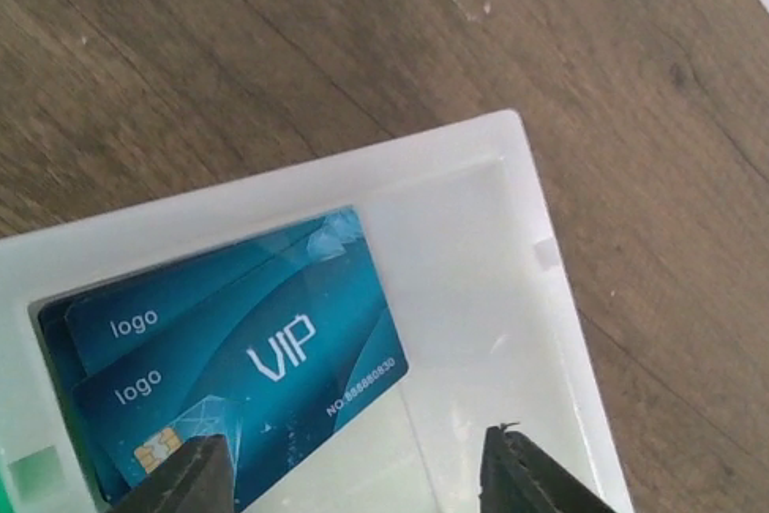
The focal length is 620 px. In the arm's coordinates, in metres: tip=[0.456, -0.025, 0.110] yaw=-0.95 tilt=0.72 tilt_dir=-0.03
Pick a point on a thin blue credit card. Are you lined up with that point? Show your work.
Thin blue credit card: pixel (258, 341)
Where the gripper would land, going straight down: (213, 407)
Error right in the image ≈ 0.012 m
Error up in the image ≈ 0.017 m
Image right, in the arm's axes = (cos(yaw), sin(yaw)) = (cos(-0.95), sin(-0.95)) = (0.582, -0.813)
Image up, in the arm's axes = (-sin(yaw), cos(yaw)) = (0.813, 0.582)
Move = error right · image right + error up · image up = 0.012 · (0.582, -0.813) + 0.017 · (0.813, 0.582) = (0.021, 0.000) m
Goal = tip + move = (0.456, -0.025) + (0.021, 0.000) = (0.477, -0.025) m
Distance to move = √(0.021² + 0.000²) = 0.021 m
Lined up (within 0.02 m)? 0.021 ≥ 0.02, so no
